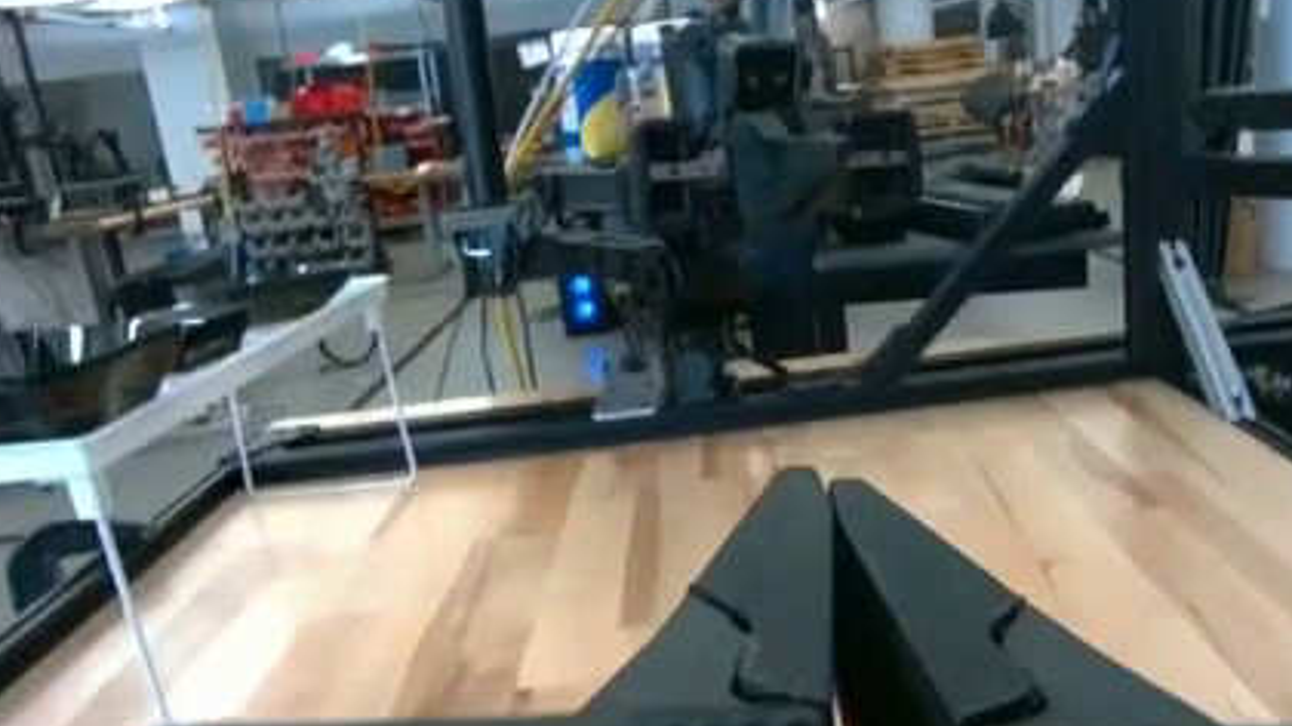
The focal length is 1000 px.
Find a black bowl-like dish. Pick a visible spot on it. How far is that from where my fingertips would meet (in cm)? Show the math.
Where the fingertips would meet: pixel (839, 518), depth: about 11.0 cm
Black bowl-like dish: pixel (16, 386), depth: about 38.4 cm
Forward = object depth - fingertip depth = 38.4 - 11.0 = 27.4 cm
Right of the fingertips: about -29.4 cm
Down from the fingertips: about -0.3 cm
Distance = sqrt(forward^2 + right^2 + down^2) = sqrt(27.4^2 + (-29.4)^2 + (-0.3)^2) = 40.2 cm
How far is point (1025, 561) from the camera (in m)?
0.433
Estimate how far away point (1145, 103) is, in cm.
67.7
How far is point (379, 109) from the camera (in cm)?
384.4
